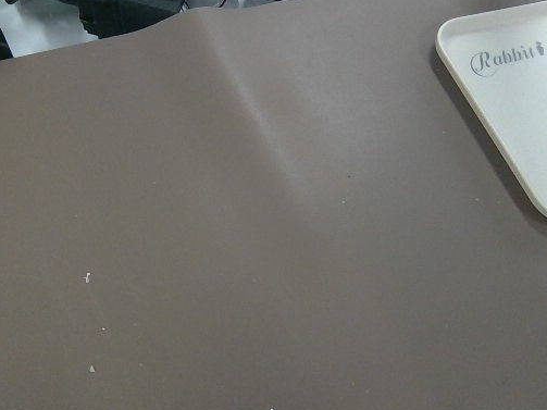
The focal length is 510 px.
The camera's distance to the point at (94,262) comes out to 339mm.
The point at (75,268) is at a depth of 335mm.
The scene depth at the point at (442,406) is 328mm.
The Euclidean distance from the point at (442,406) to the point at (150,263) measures 213mm.
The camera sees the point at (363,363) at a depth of 334mm.
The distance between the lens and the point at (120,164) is 375mm.
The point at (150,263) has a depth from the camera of 344mm.
